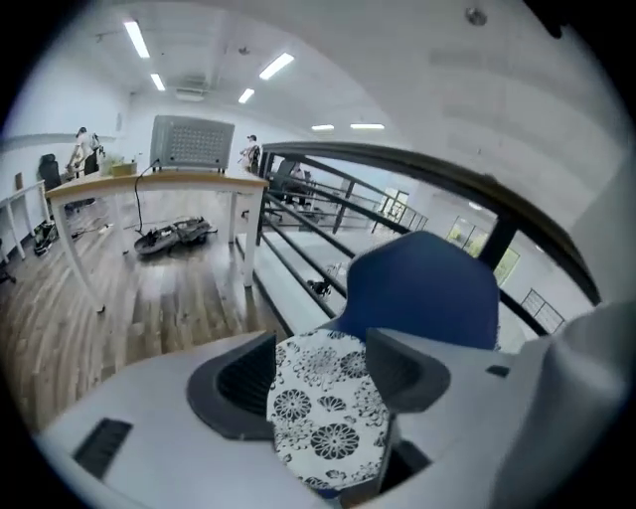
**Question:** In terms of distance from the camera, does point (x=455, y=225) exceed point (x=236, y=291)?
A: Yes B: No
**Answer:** A

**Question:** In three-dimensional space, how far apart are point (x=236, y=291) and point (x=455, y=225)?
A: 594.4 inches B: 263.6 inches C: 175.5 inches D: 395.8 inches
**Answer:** B

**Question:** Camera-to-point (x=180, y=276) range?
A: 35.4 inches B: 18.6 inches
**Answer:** A

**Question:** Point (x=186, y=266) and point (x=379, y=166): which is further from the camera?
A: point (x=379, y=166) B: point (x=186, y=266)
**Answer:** B

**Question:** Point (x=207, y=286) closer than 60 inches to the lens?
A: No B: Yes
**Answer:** B

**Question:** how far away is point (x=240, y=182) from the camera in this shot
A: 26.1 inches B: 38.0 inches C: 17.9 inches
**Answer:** A

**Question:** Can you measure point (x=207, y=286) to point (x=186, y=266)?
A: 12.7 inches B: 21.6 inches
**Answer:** A

